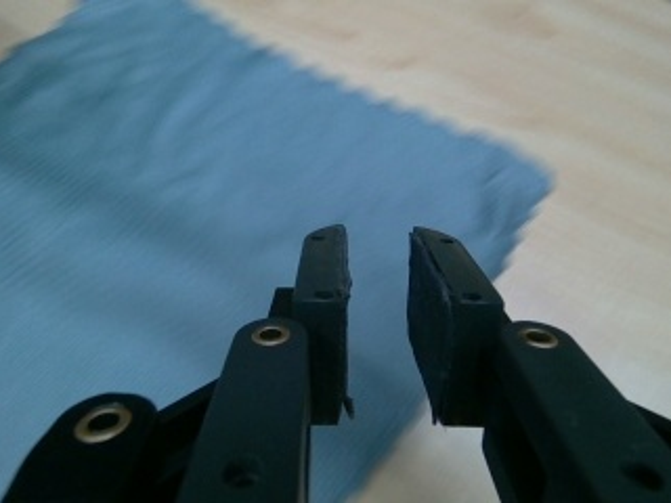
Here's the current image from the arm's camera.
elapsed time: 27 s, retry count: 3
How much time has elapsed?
The elapsed time is 27 s.
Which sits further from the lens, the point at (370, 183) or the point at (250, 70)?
the point at (250, 70)
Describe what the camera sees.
A dark two-finger gripper is above a blue cloth with zigzag edges, lying on a pale wood-look surface.
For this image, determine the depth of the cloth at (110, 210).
Estimated at 6.9 inches.
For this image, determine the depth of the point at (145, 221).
That's 6.8 inches.
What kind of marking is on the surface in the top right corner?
Pale wood grain
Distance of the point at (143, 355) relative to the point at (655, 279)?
About 7.0 inches apart.
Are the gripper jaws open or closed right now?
The gripper jaws are open, with a gap between them.
